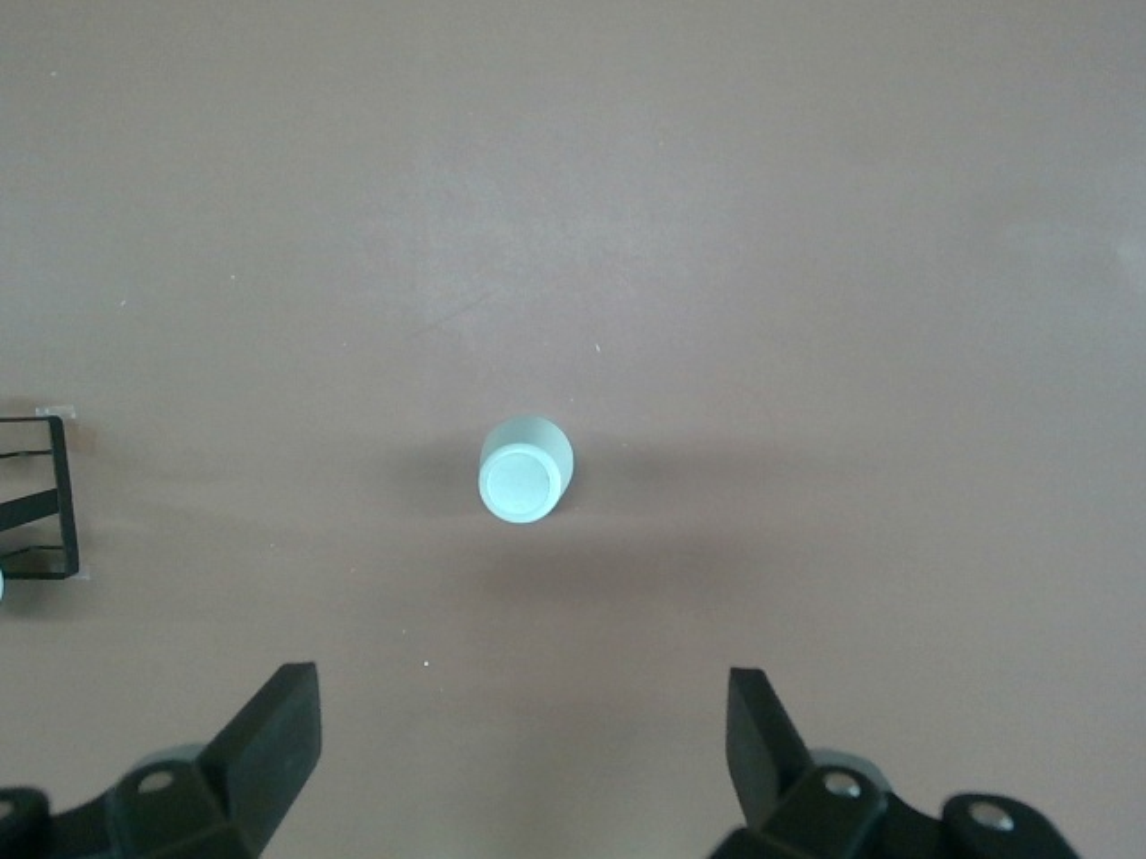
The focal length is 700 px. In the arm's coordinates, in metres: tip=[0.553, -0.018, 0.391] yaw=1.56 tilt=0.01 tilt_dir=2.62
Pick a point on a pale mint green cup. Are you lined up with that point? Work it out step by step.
Pale mint green cup: pixel (523, 469)
Spot straight below the gripper: (555, 470)
Gap right in the picture ≈ -0.021 m
Gap up in the picture ≈ 0.001 m
Picture right, in the arm's axes = (cos(yaw), sin(yaw)) = (cos(1.56), sin(1.56)) = (0.011, 1.000)
Picture up, in the arm's axes = (-sin(yaw), cos(yaw)) = (-1.000, 0.011)
Move = gap right * picture right + gap up * picture up = -0.021 * (0.011, 1.000) + 0.001 * (-1.000, 0.011) = (-0.001, -0.021) m
New position = tip + move = (0.553, -0.018) + (-0.001, -0.021) = (0.552, -0.039) m
Distance to move = sqrt((-0.001)^2 + (-0.021)^2) = 0.021 m
Lined up (within 0.02 m)? 0.021 >= 0.02, so no
